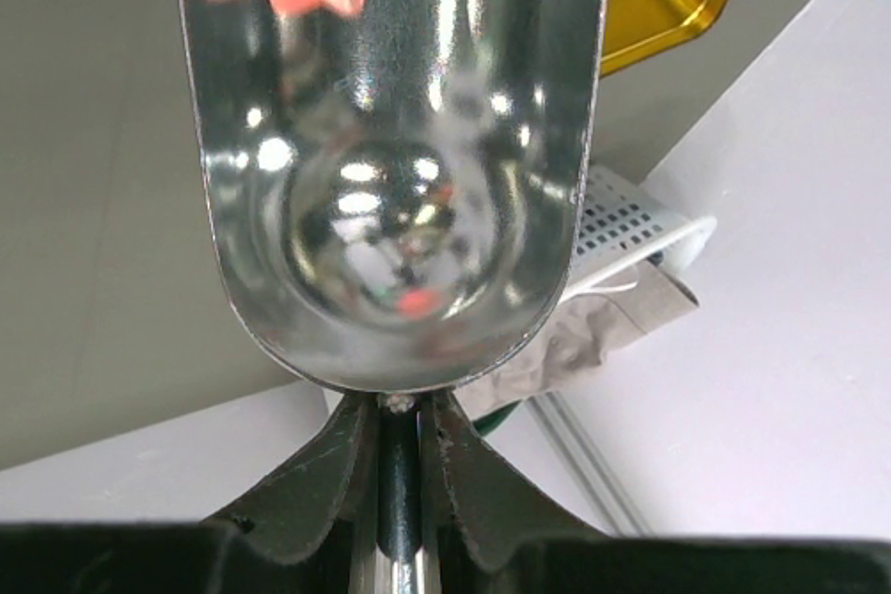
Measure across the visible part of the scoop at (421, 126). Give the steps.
Physical size ≈ 6.3 cm
Edges: (197, 126), (590, 126)
Size in pixels = 590 − 197 = 393 px
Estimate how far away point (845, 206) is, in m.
0.564
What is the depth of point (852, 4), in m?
0.532
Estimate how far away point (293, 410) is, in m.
0.674
